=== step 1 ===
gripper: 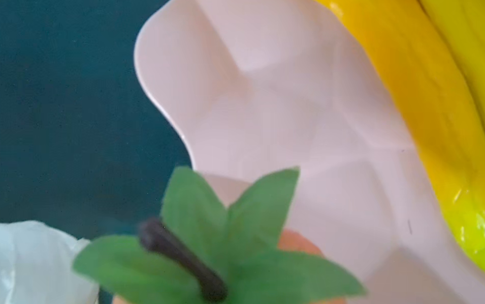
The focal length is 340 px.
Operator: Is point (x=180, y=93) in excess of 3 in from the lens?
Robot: Yep.
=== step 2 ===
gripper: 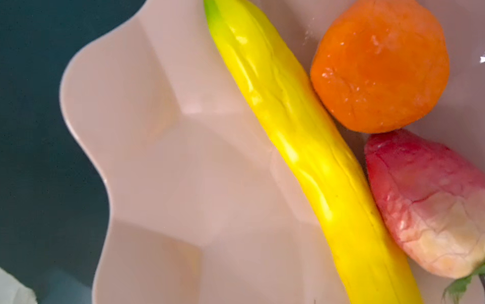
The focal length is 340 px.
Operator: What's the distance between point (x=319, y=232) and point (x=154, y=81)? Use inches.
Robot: 4.5 in.
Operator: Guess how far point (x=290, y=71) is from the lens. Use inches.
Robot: 6.3 in.
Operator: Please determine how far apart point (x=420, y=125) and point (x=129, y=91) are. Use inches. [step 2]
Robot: 5.6 in.
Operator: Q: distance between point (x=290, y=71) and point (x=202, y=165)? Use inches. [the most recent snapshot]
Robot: 2.5 in.
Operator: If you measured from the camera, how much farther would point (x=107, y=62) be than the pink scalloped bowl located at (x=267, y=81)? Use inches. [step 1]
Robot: 2.6 in.
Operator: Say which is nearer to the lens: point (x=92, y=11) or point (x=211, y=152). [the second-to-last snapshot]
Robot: Point (x=211, y=152).
